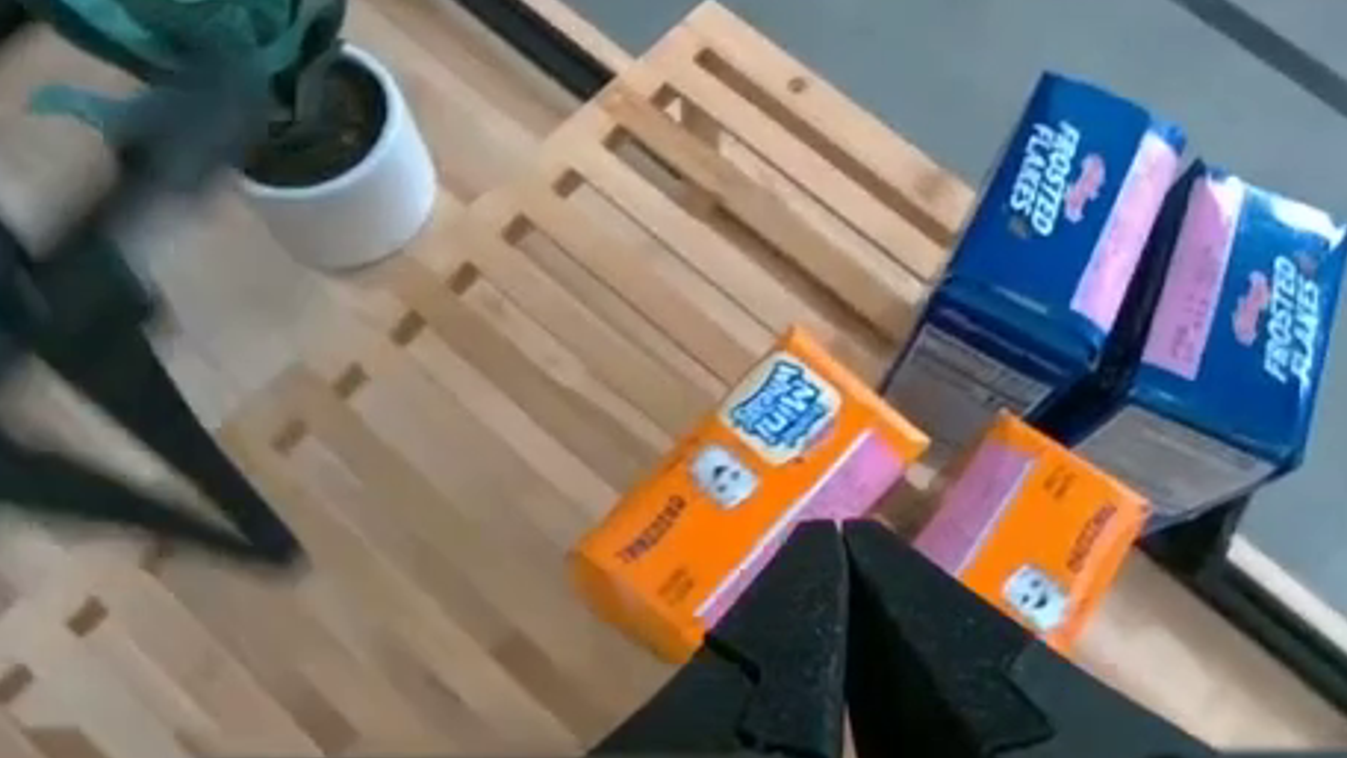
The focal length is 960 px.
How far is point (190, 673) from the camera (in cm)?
29.7
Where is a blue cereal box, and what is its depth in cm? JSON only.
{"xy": [1195, 432], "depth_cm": 22.0}
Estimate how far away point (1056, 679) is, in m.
0.068
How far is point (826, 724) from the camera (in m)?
0.062
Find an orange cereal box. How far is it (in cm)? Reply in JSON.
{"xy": [794, 455], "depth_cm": 20.2}
